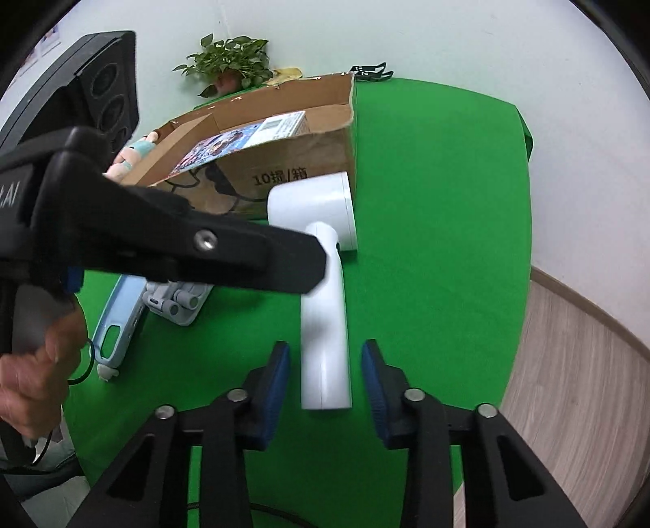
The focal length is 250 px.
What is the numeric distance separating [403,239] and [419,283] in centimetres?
3.5

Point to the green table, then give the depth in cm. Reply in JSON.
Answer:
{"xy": [438, 244], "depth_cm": 15.7}

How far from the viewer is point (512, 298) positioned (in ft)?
0.422

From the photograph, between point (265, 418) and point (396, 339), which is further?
point (396, 339)

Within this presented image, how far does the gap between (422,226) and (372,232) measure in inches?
1.44

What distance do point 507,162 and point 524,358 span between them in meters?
0.868

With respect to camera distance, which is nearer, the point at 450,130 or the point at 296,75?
the point at 450,130

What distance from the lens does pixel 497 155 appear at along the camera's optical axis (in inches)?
8.43

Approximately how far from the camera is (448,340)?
4.95 inches

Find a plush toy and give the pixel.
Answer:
[134,154]

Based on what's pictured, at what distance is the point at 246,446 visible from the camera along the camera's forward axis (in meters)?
0.063

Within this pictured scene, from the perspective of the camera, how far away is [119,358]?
140 mm

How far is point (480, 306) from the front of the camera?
0.131m

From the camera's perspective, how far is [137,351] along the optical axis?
148mm

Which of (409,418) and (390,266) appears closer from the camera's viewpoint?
(409,418)

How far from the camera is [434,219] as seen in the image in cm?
16.9

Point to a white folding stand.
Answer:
(178,301)

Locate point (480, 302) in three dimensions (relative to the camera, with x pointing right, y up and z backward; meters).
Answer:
(0.094, -0.012, -0.132)

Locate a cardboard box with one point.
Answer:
(284, 163)

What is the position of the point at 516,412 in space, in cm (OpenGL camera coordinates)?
(68.6, -46.7, -61.4)

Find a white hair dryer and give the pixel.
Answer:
[325,325]

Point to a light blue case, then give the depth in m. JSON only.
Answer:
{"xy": [118, 325], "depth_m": 0.159}

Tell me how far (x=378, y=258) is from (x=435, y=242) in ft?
0.136
